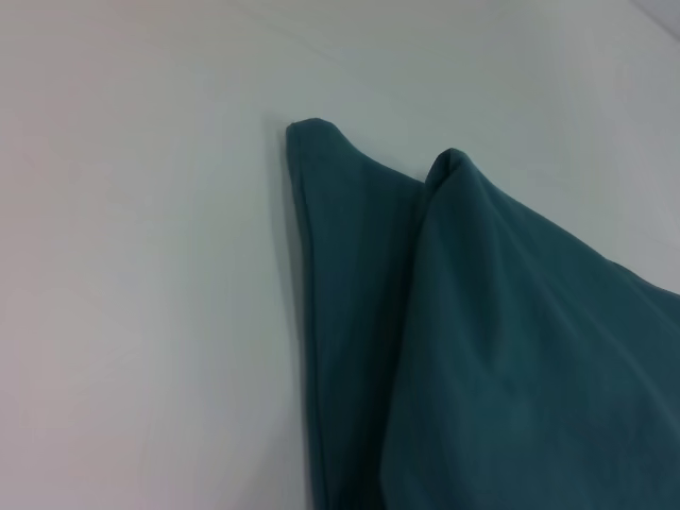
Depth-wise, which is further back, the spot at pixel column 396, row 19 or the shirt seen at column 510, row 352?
the spot at pixel column 396, row 19
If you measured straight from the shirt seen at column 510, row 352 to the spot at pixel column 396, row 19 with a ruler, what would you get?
256 mm
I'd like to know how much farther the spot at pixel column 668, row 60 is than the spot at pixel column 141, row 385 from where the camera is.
743 mm
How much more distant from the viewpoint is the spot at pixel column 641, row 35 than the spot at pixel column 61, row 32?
662 mm
